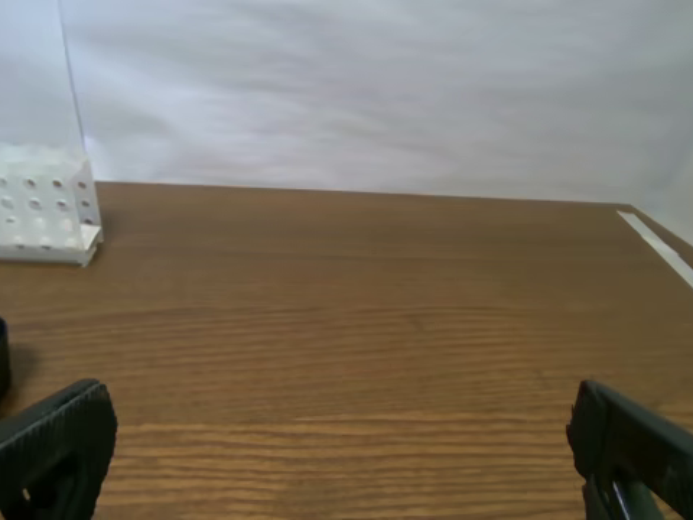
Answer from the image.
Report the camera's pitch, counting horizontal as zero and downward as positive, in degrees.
31°
